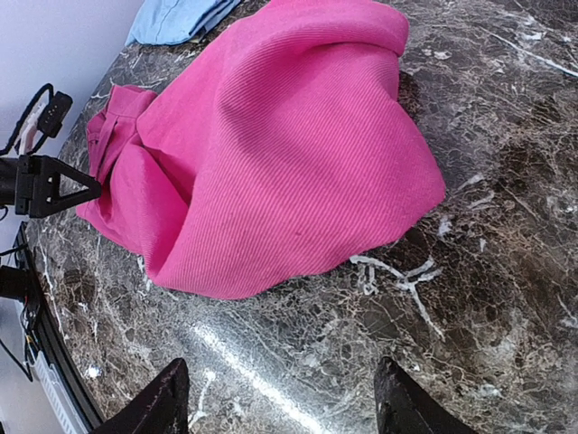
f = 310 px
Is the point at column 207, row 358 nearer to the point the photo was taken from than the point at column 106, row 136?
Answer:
yes
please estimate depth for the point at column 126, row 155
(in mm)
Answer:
283
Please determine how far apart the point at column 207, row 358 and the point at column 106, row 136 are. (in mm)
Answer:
298
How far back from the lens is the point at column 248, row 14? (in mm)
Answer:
379
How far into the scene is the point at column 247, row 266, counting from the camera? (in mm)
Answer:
130
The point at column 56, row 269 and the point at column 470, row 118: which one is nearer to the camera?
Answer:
point at column 470, row 118
